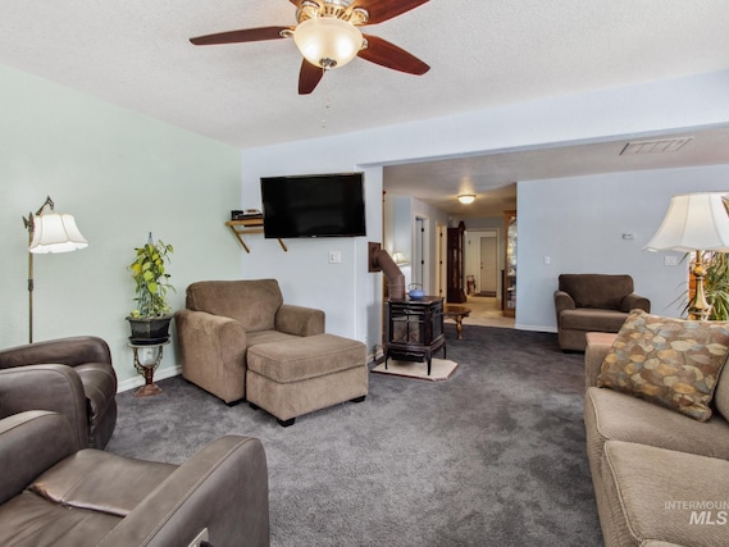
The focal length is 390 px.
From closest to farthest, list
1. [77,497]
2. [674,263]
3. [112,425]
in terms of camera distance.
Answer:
1. [77,497]
2. [112,425]
3. [674,263]

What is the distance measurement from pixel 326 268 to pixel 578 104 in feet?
8.00

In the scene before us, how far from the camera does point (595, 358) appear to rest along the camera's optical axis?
6.93ft

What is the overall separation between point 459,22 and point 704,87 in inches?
70.8

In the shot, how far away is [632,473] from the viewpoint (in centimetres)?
116

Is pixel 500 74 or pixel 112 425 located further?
pixel 500 74

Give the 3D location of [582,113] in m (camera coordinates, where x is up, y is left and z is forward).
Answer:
(1.13, -1.54, 2.81)

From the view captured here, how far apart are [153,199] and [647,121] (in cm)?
375

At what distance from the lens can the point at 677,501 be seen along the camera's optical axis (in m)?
1.02

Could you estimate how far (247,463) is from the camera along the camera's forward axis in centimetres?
100

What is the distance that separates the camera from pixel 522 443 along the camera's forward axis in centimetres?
228

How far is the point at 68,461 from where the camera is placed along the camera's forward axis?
118cm

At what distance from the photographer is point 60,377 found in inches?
60.4

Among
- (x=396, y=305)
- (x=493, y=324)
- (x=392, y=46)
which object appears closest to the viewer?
(x=392, y=46)

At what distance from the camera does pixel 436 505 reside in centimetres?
170

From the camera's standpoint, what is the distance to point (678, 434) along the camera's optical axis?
1428 millimetres

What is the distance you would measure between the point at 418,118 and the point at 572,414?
253cm

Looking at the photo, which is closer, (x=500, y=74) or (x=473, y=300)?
(x=500, y=74)

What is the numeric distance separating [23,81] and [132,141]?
2.48 feet

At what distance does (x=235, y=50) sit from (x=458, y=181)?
4.09 metres

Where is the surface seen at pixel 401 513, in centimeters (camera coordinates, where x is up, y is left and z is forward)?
(-101, -15, 164)

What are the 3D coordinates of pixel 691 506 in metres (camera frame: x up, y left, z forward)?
(-0.58, -0.81, 1.00)
